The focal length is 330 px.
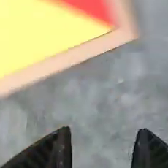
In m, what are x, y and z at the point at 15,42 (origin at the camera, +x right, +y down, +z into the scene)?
(-0.040, -0.024, 0.193)

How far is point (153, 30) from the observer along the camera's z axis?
20.8 cm

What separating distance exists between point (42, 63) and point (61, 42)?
0.059ft

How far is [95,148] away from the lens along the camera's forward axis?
0.235 meters

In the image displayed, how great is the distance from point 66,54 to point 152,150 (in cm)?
9.6

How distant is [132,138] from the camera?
235mm

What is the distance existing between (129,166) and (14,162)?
0.489 ft

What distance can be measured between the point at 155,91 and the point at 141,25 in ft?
0.152

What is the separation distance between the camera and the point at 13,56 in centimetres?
19.6

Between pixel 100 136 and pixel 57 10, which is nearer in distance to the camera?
pixel 57 10

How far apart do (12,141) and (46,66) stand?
0.209 feet

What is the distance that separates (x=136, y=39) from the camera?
209 mm

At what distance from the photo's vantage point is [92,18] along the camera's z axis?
0.621 feet

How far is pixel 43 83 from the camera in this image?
217mm

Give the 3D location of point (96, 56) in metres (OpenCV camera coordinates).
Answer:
(0.008, -0.017, 0.211)

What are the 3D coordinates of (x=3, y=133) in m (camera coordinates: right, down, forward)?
(-0.055, 0.034, 0.227)

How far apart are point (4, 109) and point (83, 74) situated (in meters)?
0.058

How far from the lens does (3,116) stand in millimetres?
223

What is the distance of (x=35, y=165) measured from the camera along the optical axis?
0.109 meters

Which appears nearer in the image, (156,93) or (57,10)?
(57,10)
